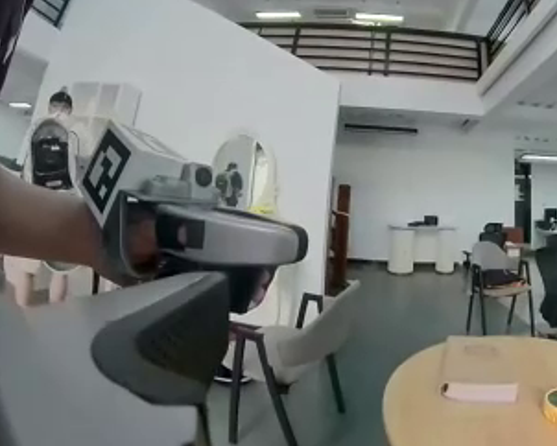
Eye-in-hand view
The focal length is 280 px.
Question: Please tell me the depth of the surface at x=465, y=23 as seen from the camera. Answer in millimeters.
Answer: 3750

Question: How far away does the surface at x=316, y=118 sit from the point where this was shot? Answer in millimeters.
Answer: 2085

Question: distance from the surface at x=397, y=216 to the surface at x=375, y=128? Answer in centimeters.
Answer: 154.7

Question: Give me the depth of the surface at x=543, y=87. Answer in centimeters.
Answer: 196.3

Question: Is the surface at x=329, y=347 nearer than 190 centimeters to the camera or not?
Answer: yes

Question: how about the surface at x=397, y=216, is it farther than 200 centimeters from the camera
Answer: yes

